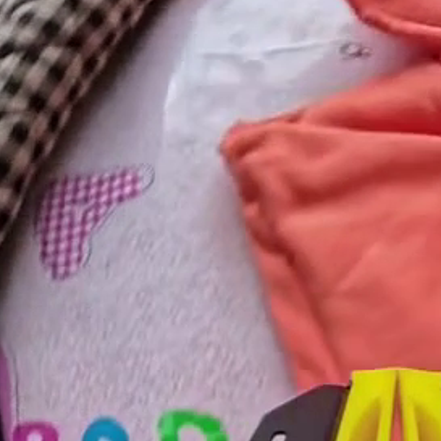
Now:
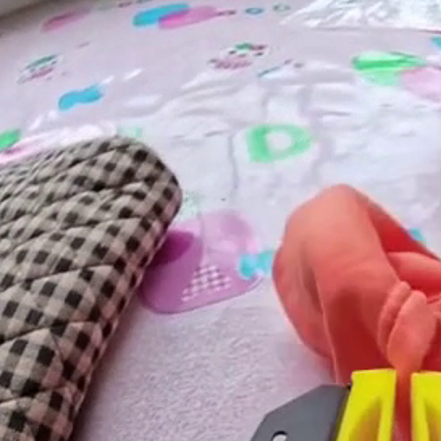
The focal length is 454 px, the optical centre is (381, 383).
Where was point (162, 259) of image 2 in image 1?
out of view
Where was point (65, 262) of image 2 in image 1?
out of view
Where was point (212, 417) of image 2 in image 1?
[291, 12]
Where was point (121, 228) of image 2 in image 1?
out of view
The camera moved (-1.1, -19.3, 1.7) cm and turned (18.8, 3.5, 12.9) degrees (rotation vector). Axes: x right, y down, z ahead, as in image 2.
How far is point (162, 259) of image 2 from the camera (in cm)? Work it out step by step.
In image 1: out of view, so can't triangulate
Depth by eye ≈ 41.4 cm
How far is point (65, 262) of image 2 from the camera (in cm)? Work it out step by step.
In image 1: out of view, so can't triangulate
Depth by eye ≈ 29.5 cm
